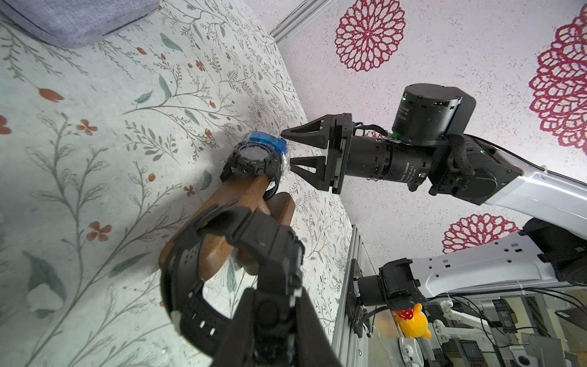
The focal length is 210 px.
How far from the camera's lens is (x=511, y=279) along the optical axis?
0.358 meters

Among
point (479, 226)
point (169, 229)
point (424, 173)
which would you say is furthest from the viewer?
point (479, 226)

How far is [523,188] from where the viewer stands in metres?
0.239

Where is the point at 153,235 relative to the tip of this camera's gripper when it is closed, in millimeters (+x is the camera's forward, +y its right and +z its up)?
(67, -99, 10)

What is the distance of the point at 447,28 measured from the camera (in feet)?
1.973

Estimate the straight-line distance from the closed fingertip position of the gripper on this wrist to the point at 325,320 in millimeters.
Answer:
321

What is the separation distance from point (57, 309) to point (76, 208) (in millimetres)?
53

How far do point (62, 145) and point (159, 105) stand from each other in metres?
0.088

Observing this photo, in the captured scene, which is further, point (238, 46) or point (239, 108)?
point (238, 46)

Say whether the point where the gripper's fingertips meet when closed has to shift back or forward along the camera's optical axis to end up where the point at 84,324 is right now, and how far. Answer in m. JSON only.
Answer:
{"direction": "forward", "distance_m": 0.022}

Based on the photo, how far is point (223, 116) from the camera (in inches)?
11.22

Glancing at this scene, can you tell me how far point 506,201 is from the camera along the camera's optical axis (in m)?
0.249

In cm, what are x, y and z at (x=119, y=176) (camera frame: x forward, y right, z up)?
(15.7, -12.1, 0.4)

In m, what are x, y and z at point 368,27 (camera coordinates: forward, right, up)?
(0.677, 0.294, 0.476)

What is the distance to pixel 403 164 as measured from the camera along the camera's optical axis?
0.264 metres

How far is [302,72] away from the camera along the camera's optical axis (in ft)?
2.597

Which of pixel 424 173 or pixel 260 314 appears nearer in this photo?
pixel 260 314

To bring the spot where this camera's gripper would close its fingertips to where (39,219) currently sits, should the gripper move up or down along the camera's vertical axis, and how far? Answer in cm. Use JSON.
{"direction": "up", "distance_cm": 3.0}

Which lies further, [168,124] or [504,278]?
[504,278]

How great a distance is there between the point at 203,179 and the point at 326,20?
0.765 meters

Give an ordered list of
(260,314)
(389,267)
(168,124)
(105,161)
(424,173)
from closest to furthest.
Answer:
1. (260,314)
2. (105,161)
3. (168,124)
4. (424,173)
5. (389,267)

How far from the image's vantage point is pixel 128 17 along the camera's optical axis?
195 mm

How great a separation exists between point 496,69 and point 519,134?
18.6cm

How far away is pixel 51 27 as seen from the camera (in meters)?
0.136

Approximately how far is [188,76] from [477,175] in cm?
36.5

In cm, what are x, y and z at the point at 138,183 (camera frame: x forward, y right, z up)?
(16.6, -11.4, -0.1)

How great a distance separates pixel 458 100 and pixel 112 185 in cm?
32.8
